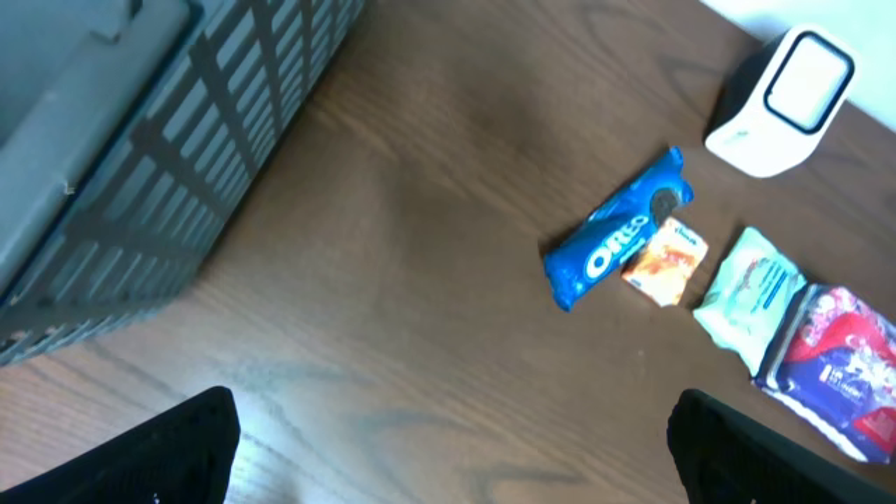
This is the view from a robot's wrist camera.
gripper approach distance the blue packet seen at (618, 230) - 0.308 meters
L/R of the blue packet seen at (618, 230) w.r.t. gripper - Right
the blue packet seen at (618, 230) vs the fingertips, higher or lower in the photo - Higher
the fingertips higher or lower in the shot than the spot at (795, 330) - Lower
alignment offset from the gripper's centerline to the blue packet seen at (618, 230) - Right by 0.151 meters / down by 0.090 meters
